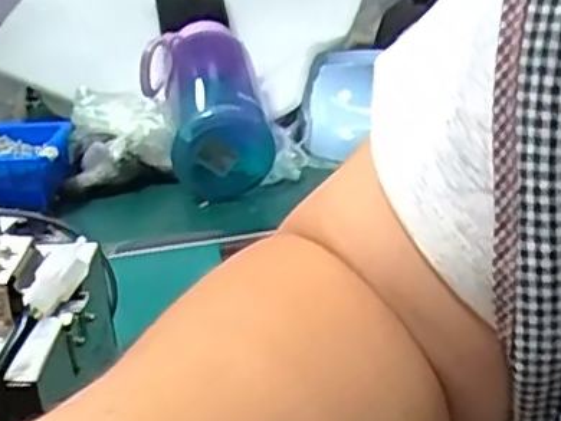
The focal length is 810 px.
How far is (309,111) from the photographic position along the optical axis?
2.544 feet

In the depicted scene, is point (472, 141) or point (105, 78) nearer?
point (472, 141)

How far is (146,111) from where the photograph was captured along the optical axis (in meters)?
0.750

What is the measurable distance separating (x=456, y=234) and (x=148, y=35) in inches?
41.77

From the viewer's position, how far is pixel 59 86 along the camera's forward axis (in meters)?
1.146

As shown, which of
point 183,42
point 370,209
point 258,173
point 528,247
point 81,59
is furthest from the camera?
point 81,59

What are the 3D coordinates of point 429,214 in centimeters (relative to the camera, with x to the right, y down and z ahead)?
(4.8, 0.1, 26.2)

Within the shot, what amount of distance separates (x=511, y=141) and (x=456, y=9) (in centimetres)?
10.5

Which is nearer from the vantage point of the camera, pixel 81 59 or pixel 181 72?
pixel 181 72

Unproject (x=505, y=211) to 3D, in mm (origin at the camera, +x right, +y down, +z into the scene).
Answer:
(67, 0, 245)

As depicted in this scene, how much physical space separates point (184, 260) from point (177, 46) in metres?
0.251

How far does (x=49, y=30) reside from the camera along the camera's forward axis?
1.009m

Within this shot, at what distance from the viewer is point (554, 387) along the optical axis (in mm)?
268

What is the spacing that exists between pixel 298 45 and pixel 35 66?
363mm

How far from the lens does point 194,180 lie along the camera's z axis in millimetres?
705

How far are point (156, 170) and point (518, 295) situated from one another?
20.39 inches

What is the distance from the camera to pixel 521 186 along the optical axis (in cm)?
24.2

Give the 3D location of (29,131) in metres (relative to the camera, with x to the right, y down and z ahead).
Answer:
(-0.240, -0.076, 0.760)

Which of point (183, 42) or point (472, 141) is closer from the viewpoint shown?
point (472, 141)

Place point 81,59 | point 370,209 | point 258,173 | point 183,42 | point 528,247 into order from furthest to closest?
point 81,59, point 183,42, point 258,173, point 370,209, point 528,247

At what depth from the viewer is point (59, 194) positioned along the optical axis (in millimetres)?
708

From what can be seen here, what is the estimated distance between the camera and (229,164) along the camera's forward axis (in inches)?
26.40

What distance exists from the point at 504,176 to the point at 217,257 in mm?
406
